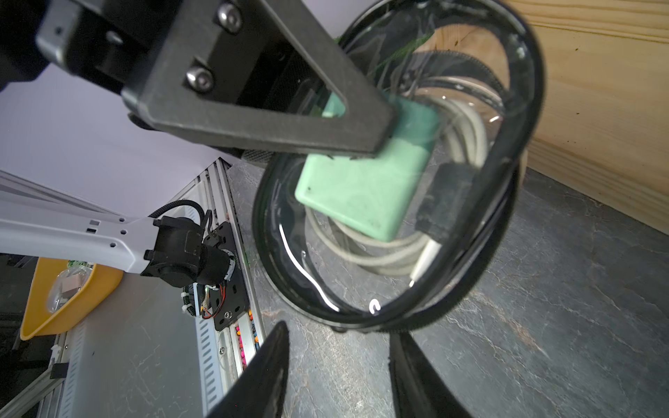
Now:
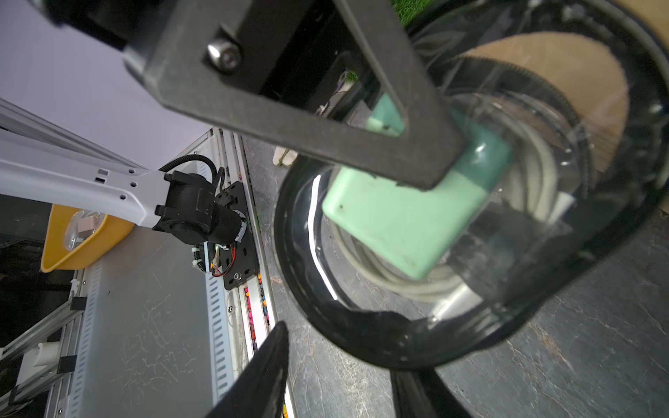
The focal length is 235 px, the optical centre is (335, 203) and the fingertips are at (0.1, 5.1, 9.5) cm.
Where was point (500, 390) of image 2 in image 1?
[488, 389]
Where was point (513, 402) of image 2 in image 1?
[500, 399]
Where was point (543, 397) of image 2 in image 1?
[526, 390]
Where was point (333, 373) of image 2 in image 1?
[329, 400]
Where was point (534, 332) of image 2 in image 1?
[509, 326]
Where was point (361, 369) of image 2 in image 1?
[355, 392]
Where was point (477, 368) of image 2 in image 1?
[464, 371]
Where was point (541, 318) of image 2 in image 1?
[514, 312]
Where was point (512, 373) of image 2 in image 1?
[495, 370]
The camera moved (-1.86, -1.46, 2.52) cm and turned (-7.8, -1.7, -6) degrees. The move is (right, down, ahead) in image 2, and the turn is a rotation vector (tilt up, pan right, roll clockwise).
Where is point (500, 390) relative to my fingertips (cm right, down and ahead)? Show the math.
In image 1: (488, 389)
Lens distortion: small
Without the rotation = (488, 389) rotated by (7.8, 1.7, 6) degrees = (466, 358)
Parallax in x = 466 - 500 = -34 px
Pixels from centre = 466 - 335 = 131 px
Depth = (focal length × move right - pixels from centre × move ahead) / parallax = (235 × (-1.86) - 131 × 2.52) / (-34) = (-437.1 - 330.12) / (-34) = -767.22 / (-34) = 22.6 cm
Right of the camera ≈ 15.9 cm
Down from the camera ≈ 16.9 cm
Offset = (right, down, depth) - fingertips = (15.9, 16.9, 22.6) - (0.1, 5.1, 9.5) = (15.8, 11.8, 13.1) cm
Between the fingers? no
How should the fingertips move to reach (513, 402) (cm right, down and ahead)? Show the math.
In image 1: (500, 399)
Lens distortion: small, but non-square pixels can throw off triangulation
Depth ≈ 22.8 cm
Right of the camera ≈ 17.2 cm
Down from the camera ≈ 18.2 cm
Offset = (right, down, depth) - fingertips = (17.2, 18.2, 22.8) - (0.1, 5.1, 9.5) = (17.1, 13.1, 13.3) cm
Between the fingers? no
